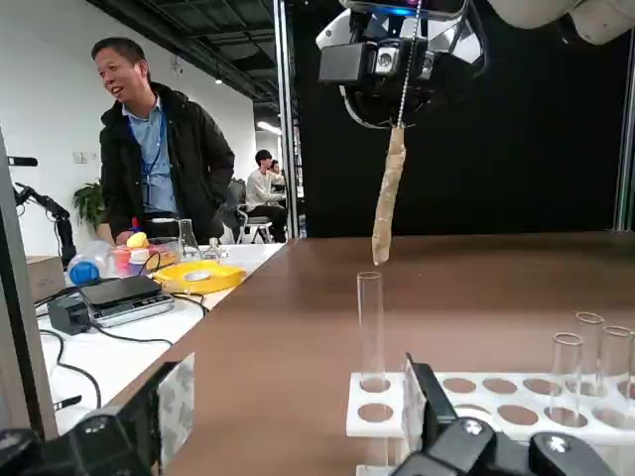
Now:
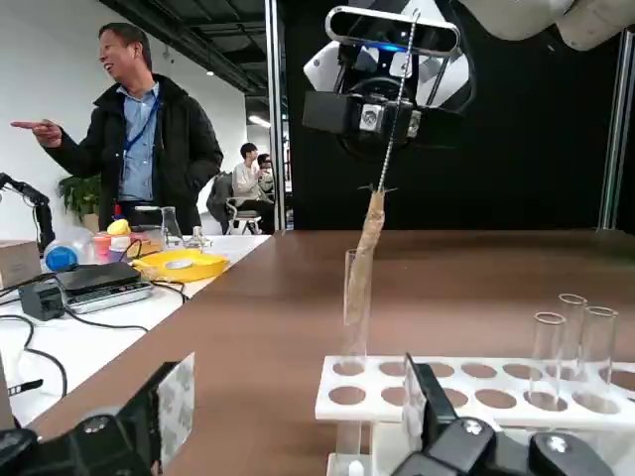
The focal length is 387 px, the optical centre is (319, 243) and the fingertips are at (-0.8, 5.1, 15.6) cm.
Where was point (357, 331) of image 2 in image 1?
[375, 343]
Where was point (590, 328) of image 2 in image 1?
[608, 343]
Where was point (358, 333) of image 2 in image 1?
[376, 345]
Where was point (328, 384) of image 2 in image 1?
[356, 401]
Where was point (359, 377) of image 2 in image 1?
[385, 394]
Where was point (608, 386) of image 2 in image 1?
[628, 401]
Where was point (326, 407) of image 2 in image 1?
[356, 424]
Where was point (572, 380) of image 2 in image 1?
[592, 395]
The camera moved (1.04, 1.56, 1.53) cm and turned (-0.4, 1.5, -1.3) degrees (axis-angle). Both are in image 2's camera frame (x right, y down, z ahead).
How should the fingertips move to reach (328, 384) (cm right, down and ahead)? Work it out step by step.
Same point in image 1: (356, 401)
Lens distortion: small
With the camera's turn undone = (356, 401) rotated by (0.4, -1.5, 1.3) degrees = (342, 398)
Disparity in x = 342 - 328 = 14 px
Pixels from centre = 342 - 319 = 23 px
Depth = (focal length * move right - pixels from centre * move ahead) / disparity = (387 * 1.04 - 23 * 1.53) / 14 = (402.48 - 35.19) / 14 = 367.29 / 14 = 26.2 cm
Right of the camera = (x - centre x) * depth / focal length = (328 - 319) * 26.2 / 387 = 0.6 cm
Down from the camera = (y - centre y) * depth / focal length = (384 - 243) * 26.2 / 387 = 9.5 cm
Offset = (right, down, depth) - fingertips = (0.6, 9.5, 26.2) - (-0.8, 5.1, 15.6) = (1.4, 4.4, 10.6) cm
Between the fingers? no
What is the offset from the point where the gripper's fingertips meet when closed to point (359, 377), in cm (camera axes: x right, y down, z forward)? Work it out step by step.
Same point in image 1: (385, 394)
Lens distortion: small
With the camera's turn undone = (385, 394) rotated by (0.4, -1.5, 1.3) degrees = (371, 392)
Disparity in y = 392 - 377 = 15 px
Pixels from centre = 392 - 243 = 149 px
Depth = (focal length * move down - pixels from centre * move ahead) / disparity = (387 * 1.56 - 149 * 1.53) / 15 = (603.72 - 227.97) / 15 = 375.75 / 15 = 25.1 cm
Right of the camera = (x - centre x) * depth / focal length = (359 - 319) * 25.1 / 387 = 2.6 cm
Down from the camera = (y - centre y) * depth / focal length = (377 - 243) * 25.1 / 387 = 8.7 cm
Offset = (right, down, depth) - fingertips = (2.6, 8.7, 25.1) - (-0.8, 5.1, 15.6) = (3.4, 3.6, 9.5) cm
Between the fingers? no
